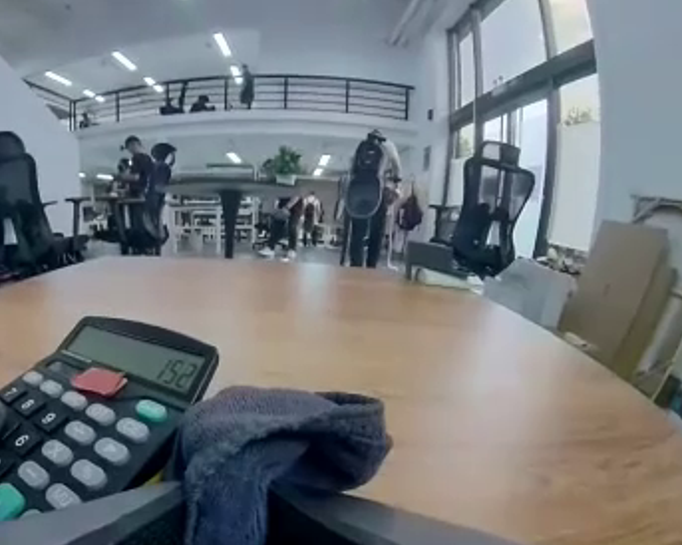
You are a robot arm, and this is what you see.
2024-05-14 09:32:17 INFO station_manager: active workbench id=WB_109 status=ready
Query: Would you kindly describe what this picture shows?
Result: A wooden table with a calculator and a dark blue-grey cloth near the gripper stands in a bright, open room with office chairs, people and an upper balcony in the background.
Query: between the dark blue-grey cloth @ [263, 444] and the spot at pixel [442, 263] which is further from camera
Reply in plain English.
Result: The spot at pixel [442, 263] is farther.
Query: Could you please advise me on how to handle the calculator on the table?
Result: Hold it by its side edges so that you don't press any of the keys.
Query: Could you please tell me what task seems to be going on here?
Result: Handling a cloth at a table
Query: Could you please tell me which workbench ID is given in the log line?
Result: The workbench ID in the log line is WB_109.
